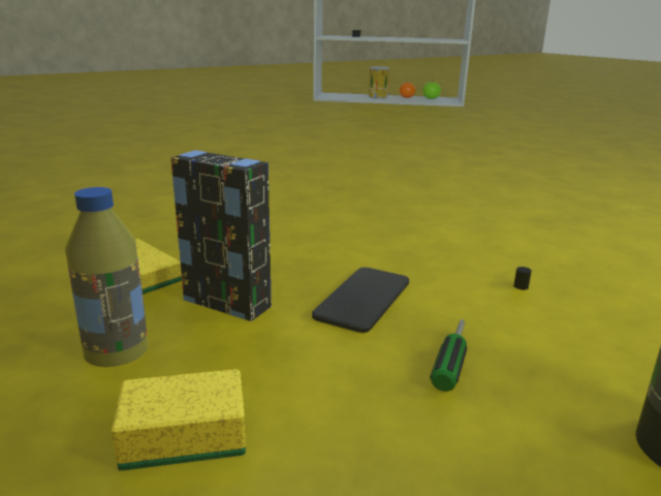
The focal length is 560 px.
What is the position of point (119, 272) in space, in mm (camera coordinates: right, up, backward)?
(-185, -21, -493)

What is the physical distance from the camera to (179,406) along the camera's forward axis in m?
0.414

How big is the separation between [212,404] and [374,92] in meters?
1.840

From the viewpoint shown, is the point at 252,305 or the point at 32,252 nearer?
the point at 252,305

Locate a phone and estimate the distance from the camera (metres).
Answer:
(360, 300), 0.635 metres

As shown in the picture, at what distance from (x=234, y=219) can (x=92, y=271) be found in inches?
5.66

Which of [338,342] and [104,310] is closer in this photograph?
[104,310]

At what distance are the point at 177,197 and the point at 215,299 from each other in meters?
0.117

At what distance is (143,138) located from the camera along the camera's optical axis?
1.421m

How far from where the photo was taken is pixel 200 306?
63.1cm

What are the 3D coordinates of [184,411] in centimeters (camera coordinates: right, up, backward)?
(-10.6, -11.9, -40.8)

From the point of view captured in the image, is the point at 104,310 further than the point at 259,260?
No

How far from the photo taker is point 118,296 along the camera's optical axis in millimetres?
500

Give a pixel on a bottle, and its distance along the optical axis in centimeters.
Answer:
(105, 282), 49.0 centimeters

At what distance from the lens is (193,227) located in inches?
23.46

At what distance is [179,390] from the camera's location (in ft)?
1.416

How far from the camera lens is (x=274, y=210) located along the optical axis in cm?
93.8

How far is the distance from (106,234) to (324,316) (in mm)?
235

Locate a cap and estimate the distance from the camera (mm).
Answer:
[522,278], 680 mm

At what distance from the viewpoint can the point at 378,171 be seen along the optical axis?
1.184 metres

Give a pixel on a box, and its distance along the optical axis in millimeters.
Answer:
[223,231], 577 millimeters
